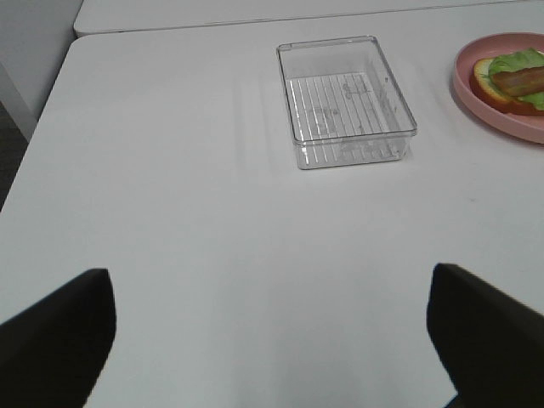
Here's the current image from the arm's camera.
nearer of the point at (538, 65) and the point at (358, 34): the point at (538, 65)
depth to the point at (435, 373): 335 millimeters
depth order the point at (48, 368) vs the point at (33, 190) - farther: the point at (33, 190)
